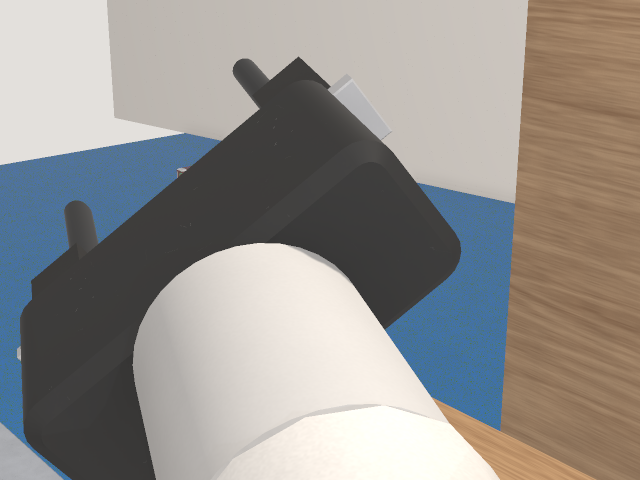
Quick check: how far is the surface at (197, 411) from the surface at (525, 216)? [cm] Roughly is fine. Digits only. Answer: 62
Can you tell me which is farther away, the surface at (525, 216) or the surface at (296, 449)? Answer: surface at (525, 216)
I'd like the distance from the camera to the surface at (488, 394). [cm] Roughly is fine. Digits only. Answer: 233
Tell me the distance from the viewpoint to the surface at (164, 246). [cm] Roughly is fine. Digits only. Answer: 24
Guess how far the surface at (404, 67) is from the lens. [cm] Roughly is fine. Digits only. Answer: 388
How far away from the viewer does the surface at (197, 411) sit? [cm] Roughly is fine. Digits only. Answer: 18
